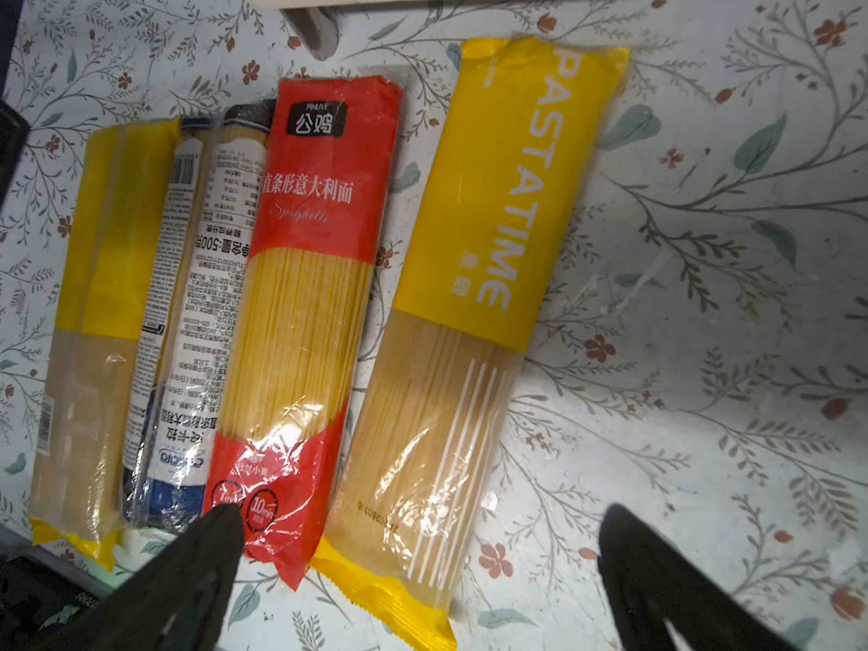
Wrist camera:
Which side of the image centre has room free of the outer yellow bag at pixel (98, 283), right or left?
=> right
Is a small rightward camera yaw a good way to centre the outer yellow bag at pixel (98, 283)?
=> no
